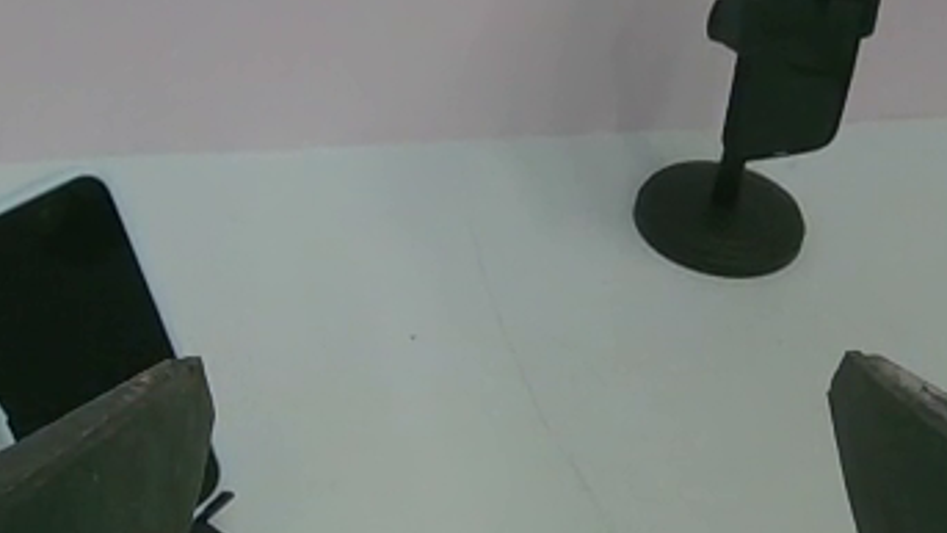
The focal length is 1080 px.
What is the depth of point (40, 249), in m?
0.379
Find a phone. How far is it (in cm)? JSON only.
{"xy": [37, 291], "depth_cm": 37.8}
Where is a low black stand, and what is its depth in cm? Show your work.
Position in the image: (710, 216)
Edges: (636, 218), (802, 218)
Span in the image = 802 − 636 = 166 px
Physical span ≈ 11.2 cm
Distance from the camera = focal length × physical span ÷ span in the image = 1080 × 11.2 ÷ 166 = 72.9 cm
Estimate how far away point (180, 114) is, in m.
0.709
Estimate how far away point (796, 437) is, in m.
0.571
